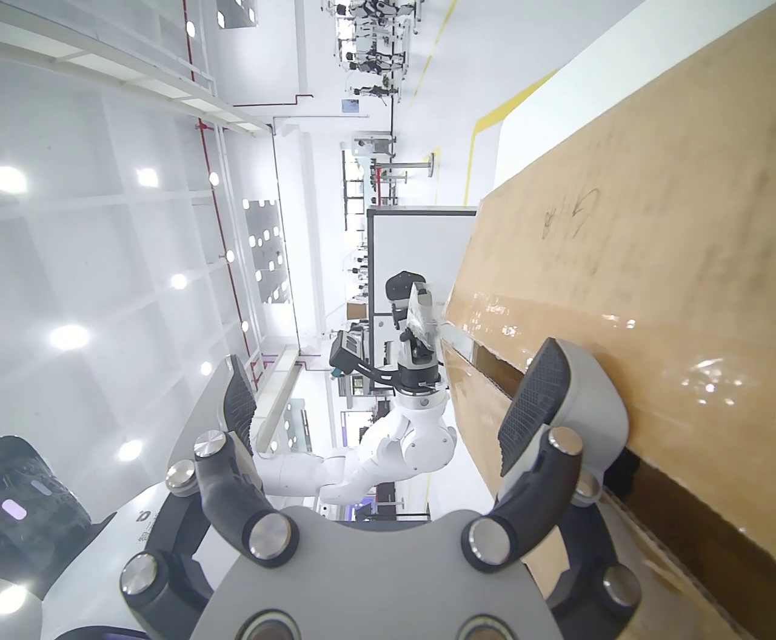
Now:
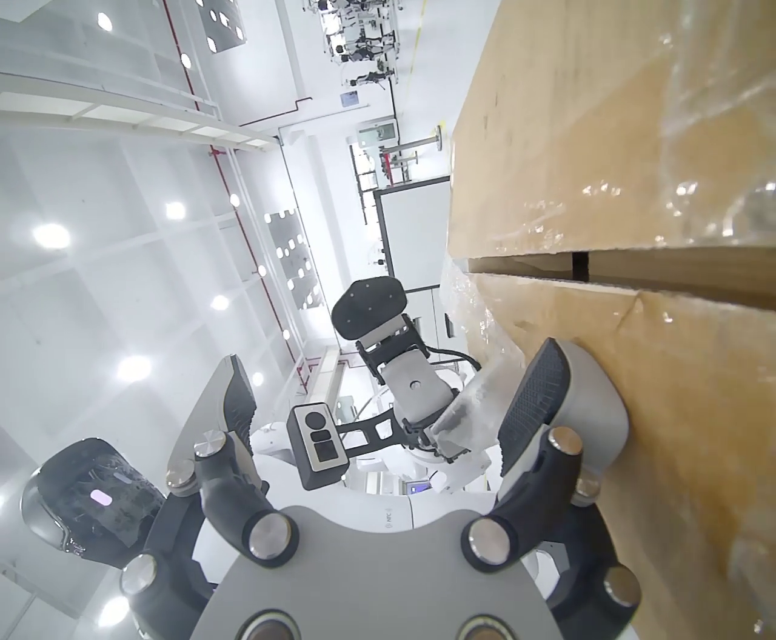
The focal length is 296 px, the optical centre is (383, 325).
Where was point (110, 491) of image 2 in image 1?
[25, 503]
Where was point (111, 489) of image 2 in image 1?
[26, 501]
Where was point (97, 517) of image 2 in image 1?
[8, 533]
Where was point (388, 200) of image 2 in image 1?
[381, 220]
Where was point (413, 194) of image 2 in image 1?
[407, 220]
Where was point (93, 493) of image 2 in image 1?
[6, 503]
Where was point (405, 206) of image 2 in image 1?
[397, 230]
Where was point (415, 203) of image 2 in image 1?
[407, 229]
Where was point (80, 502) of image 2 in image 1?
out of view
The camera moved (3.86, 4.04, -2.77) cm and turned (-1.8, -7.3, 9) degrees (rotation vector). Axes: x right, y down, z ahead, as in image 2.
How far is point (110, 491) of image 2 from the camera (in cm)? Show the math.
In image 1: (25, 503)
Lens distortion: too large to triangulate
Depth by eye ≈ 51.6 cm
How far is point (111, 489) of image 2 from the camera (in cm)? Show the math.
In image 1: (26, 501)
Lens distortion: too large to triangulate
Depth by eye ≈ 51.9 cm
